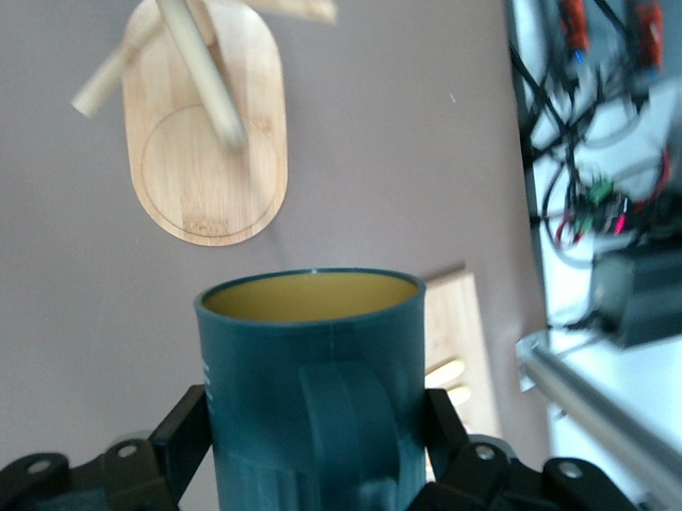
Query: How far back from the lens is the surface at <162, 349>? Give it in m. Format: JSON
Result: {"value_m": 0.428}
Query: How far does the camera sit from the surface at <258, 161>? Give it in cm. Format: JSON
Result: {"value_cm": 38.0}
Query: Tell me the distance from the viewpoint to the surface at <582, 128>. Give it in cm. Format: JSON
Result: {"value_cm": 45.0}
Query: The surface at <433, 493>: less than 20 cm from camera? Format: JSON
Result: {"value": true}
